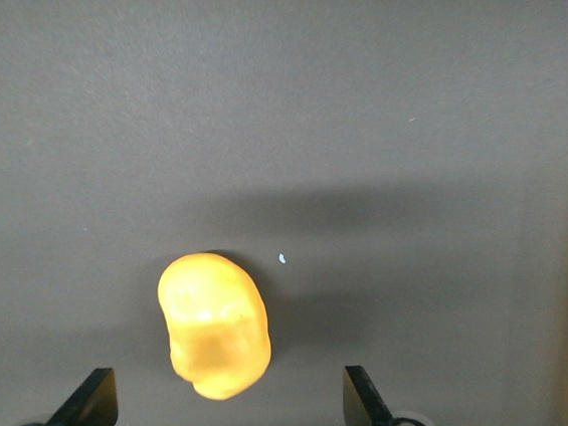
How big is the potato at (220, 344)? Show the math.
Physical span ≈ 8.8 cm
Edge pixels: (202, 254), (231, 396)
Apparent span = √((231 − 202)² + (396 − 254)²) = 145 px
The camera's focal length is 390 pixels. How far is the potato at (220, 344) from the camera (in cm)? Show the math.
Distance from the camera = focal length × physical span / apparent span = 390 × 8.8 / 145 = 23.7 cm
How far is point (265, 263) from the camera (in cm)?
26.0
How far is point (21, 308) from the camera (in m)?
0.263
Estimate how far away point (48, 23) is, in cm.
22.1
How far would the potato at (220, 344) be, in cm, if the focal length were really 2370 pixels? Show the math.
Distance from the camera = focal length × physical span / apparent span = 2370 × 8.8 / 145 = 143.8 cm
